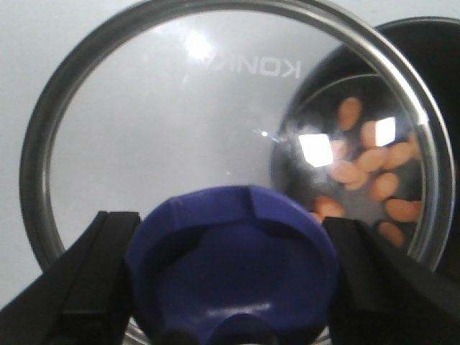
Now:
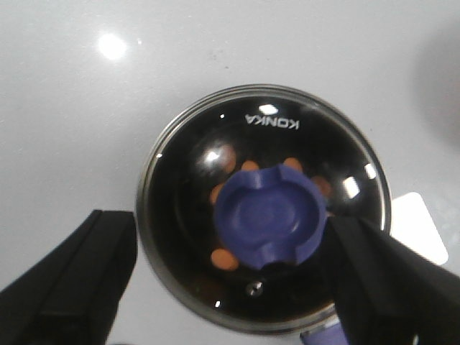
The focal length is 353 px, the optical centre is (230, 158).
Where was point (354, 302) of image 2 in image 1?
on the gripper
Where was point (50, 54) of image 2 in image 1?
out of view
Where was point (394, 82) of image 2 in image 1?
out of view
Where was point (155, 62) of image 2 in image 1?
out of view
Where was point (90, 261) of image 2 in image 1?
on the gripper
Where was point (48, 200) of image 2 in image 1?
[140, 121]
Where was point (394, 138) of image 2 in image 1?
out of view
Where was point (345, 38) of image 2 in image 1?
out of view
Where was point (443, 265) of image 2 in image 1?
out of view
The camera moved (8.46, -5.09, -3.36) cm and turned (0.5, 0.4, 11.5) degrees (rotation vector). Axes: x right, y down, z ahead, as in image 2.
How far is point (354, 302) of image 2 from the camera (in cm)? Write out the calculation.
Same point in image 1: it moves with the camera, so can't triangulate
Depth by eye: about 8.8 cm
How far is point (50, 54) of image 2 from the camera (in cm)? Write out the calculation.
Same point in image 1: out of view, so can't triangulate
Depth by eye: about 32.5 cm
